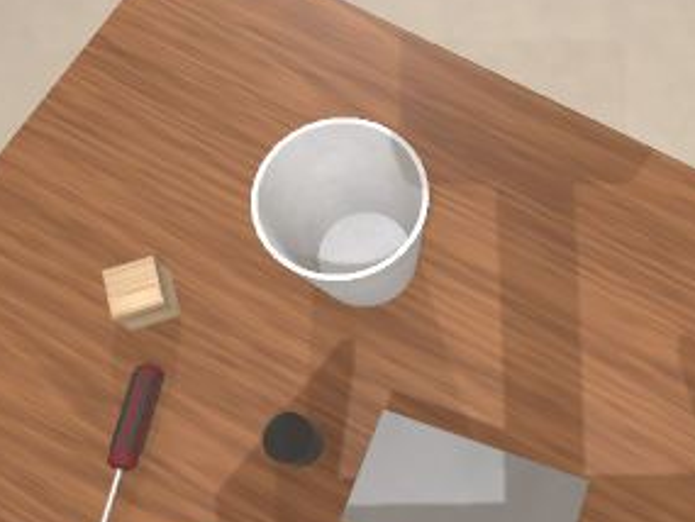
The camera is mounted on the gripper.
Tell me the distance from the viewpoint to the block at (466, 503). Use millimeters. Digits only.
357
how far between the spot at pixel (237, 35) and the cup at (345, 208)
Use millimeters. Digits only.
157
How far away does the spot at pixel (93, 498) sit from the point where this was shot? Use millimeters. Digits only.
472
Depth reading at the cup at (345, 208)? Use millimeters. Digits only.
495
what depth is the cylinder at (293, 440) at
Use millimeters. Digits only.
434
